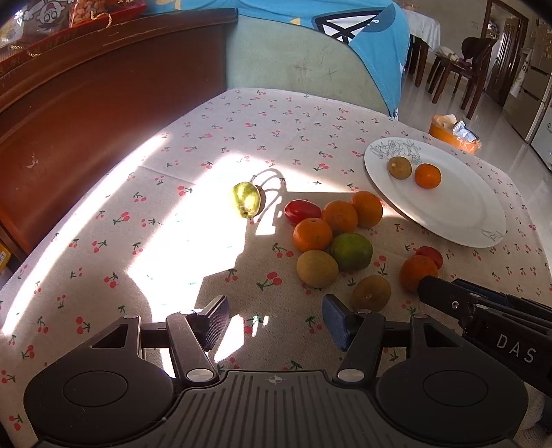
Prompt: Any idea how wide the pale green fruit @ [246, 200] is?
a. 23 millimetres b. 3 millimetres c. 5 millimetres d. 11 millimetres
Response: a. 23 millimetres

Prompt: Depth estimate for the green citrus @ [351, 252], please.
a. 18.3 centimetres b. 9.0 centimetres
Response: a. 18.3 centimetres

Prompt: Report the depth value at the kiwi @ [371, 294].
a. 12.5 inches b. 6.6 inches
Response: b. 6.6 inches

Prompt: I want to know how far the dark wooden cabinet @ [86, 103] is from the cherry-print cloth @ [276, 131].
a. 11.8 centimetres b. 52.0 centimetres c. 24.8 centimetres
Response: c. 24.8 centimetres

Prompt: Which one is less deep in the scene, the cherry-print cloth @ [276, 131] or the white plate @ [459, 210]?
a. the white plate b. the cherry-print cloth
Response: a. the white plate

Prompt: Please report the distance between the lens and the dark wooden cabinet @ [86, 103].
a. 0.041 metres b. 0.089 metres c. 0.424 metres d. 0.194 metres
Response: d. 0.194 metres

